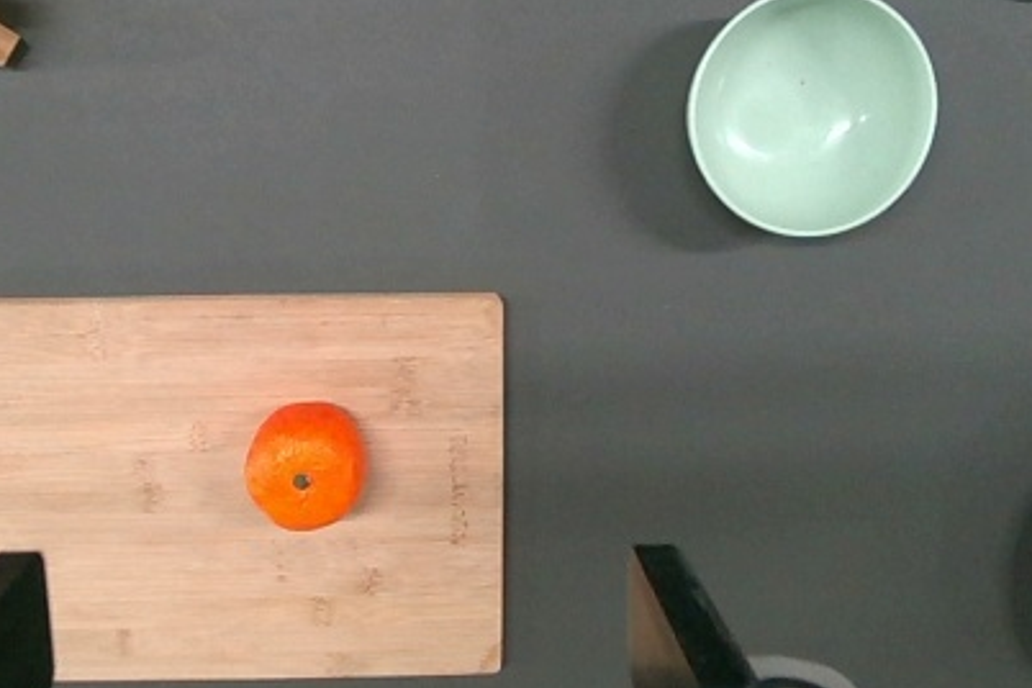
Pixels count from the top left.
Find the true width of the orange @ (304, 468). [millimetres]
67mm

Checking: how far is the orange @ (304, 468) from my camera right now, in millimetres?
540mm

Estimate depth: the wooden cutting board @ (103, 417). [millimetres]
590mm

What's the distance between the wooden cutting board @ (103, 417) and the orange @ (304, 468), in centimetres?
13.5cm

